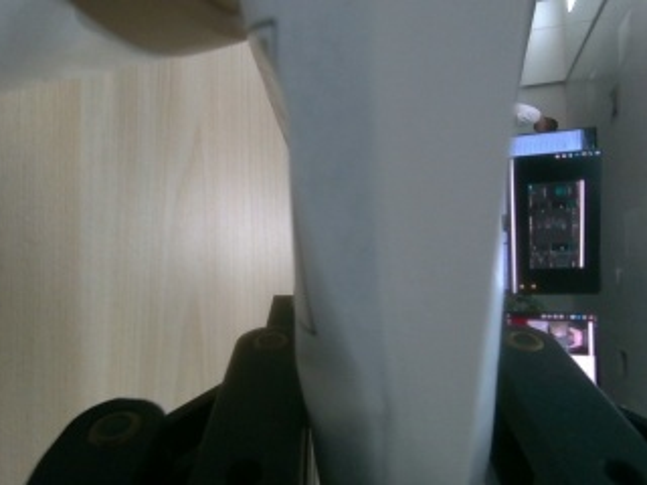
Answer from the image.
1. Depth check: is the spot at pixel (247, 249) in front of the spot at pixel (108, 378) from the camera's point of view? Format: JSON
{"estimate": false}
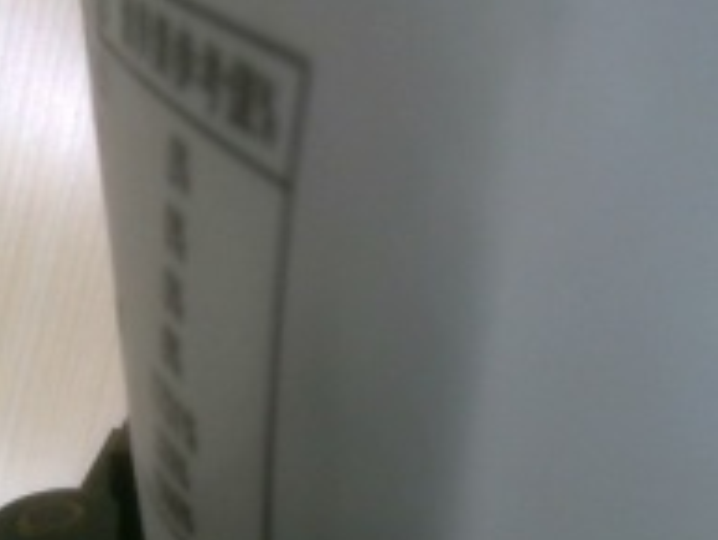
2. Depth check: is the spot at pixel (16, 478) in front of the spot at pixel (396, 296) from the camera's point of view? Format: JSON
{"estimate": false}
